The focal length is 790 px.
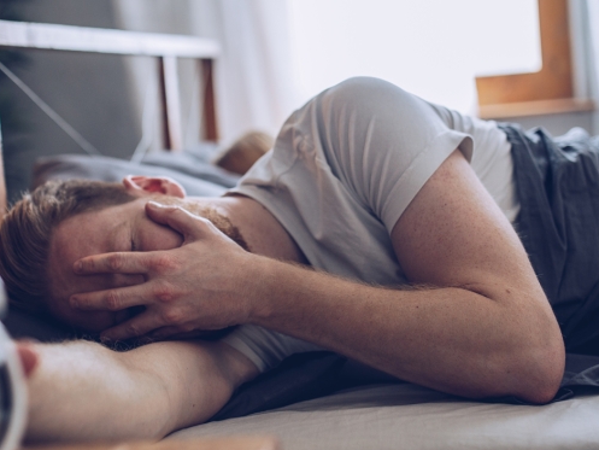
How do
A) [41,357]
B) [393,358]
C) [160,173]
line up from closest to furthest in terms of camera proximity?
1. [41,357]
2. [393,358]
3. [160,173]

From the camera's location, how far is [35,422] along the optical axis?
0.63 metres

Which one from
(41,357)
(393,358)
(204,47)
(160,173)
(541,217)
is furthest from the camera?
(204,47)

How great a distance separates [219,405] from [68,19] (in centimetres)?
255

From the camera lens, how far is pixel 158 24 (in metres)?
2.98

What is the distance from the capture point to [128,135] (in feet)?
10.3

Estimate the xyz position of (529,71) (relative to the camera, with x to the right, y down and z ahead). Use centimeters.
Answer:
(86, -58, 307)

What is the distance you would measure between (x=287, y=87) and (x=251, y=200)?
5.91 ft

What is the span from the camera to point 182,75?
2978 mm

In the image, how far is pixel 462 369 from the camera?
89 cm

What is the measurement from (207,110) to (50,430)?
232 centimetres

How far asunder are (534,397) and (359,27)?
7.32 ft

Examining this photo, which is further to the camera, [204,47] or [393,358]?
[204,47]

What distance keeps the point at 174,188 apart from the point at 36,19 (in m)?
2.25

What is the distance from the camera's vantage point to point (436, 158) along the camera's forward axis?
1023 mm

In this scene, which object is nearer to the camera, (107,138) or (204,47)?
(204,47)

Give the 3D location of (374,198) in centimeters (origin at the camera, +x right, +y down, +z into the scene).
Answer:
(10, -4, 107)

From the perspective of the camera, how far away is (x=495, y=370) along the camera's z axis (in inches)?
35.0

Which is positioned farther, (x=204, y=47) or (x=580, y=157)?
(x=204, y=47)

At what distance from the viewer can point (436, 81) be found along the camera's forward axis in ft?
9.57

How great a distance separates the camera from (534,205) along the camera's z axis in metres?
1.18

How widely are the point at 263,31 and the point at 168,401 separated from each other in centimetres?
226

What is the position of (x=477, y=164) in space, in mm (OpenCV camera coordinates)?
(266, -90, 1214)
